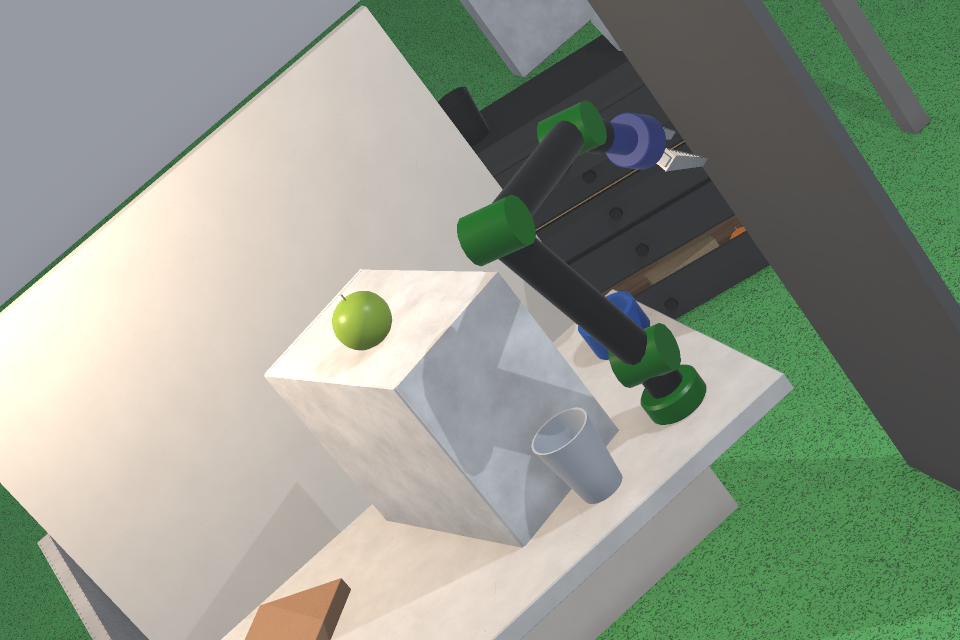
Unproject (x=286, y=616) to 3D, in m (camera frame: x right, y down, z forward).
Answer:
(-0.272, 0.416, 2.983)

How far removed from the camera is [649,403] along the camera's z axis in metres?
2.816

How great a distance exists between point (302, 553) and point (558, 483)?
2.363 ft

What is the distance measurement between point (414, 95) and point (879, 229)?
84.4cm

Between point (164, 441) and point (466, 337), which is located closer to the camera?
point (466, 337)

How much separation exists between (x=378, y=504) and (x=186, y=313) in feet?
1.494

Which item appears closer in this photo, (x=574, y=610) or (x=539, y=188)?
(x=539, y=188)

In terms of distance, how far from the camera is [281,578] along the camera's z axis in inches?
134.17

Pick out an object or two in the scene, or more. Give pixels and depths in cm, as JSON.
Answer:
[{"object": "cup", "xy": [578, 455], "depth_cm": 272.5}]

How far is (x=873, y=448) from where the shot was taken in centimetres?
359.7

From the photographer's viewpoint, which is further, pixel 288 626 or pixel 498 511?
pixel 288 626

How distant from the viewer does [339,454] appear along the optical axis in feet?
9.830

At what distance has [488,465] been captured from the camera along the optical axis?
2.761m

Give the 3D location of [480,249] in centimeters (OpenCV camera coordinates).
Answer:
(0.1, -8.5, 257.1)

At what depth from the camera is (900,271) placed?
2.842 metres

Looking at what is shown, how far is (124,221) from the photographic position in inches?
125.19

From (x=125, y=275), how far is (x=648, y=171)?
1.383 metres

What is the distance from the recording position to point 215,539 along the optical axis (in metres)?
3.350
